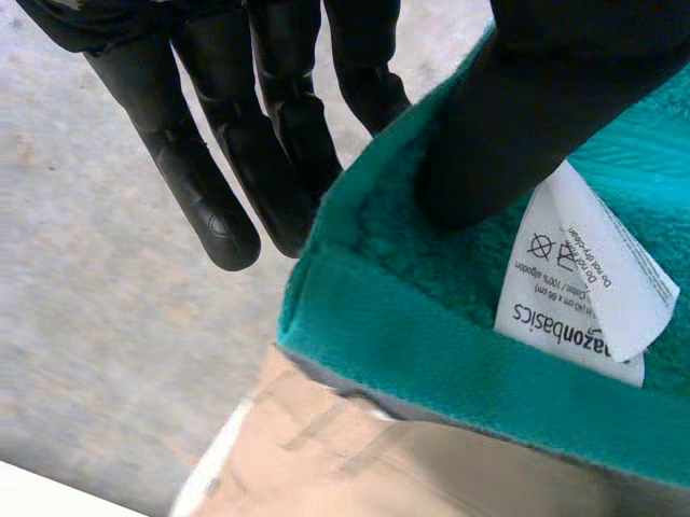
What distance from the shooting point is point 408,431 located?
0.857 feet

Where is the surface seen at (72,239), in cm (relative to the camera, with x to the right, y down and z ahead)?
(-33.8, -2.8, 51.9)

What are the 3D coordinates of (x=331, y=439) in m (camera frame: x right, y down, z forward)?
(-0.010, 0.124, 0.294)

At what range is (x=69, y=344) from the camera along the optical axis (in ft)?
1.744

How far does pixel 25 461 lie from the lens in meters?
0.528

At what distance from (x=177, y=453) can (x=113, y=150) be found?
424 millimetres

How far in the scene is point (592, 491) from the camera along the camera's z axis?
0.606 feet

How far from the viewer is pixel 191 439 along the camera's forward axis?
60.5 cm

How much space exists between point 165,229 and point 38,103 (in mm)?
199

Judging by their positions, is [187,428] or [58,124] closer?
[58,124]

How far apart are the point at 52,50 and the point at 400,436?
1.854 ft

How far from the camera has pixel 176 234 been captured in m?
0.564

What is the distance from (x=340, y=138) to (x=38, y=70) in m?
0.381

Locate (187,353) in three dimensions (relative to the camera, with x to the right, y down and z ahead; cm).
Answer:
(-22.2, 12.8, 58.8)

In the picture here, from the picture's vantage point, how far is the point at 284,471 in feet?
0.964

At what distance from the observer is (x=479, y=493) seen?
0.200 metres

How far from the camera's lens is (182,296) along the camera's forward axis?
0.577m

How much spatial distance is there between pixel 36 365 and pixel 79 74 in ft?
1.179

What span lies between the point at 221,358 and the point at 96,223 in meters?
0.243

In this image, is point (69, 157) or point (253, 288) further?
point (253, 288)
